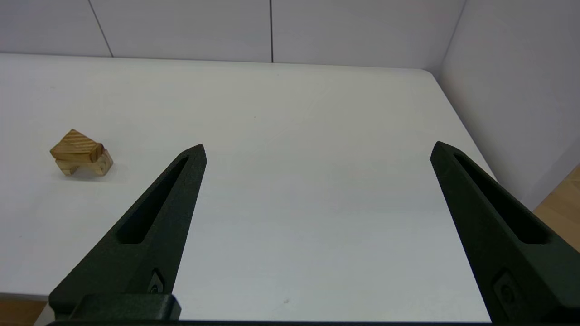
> Which one is more distant from the lens: pixel column 338, row 50 or pixel column 515, row 27?
pixel column 338, row 50
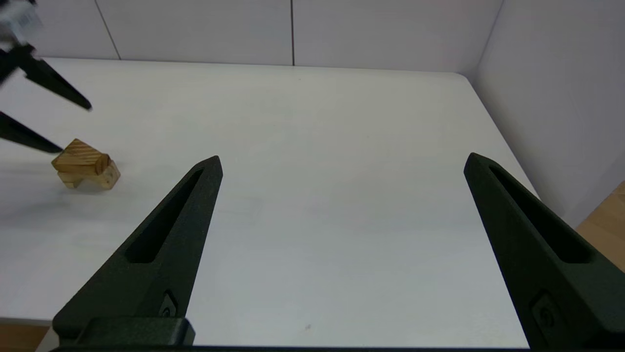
> Which one is more distant from the lens: pixel column 152, row 128 or pixel column 108, row 272?
pixel column 152, row 128
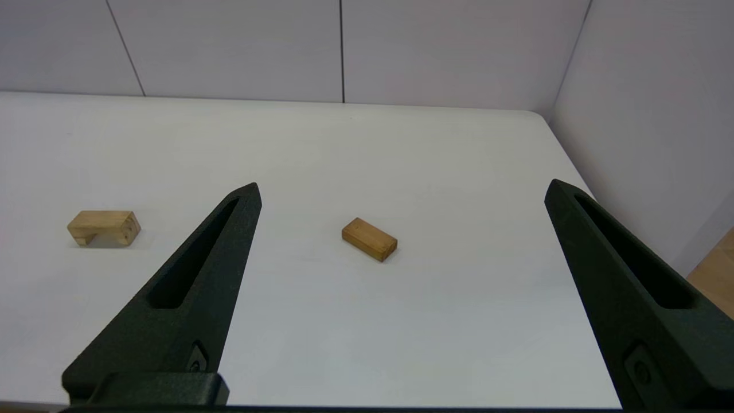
> Which one is more distant from the lens: pixel column 379, row 135 or pixel column 252, row 342?
pixel column 379, row 135
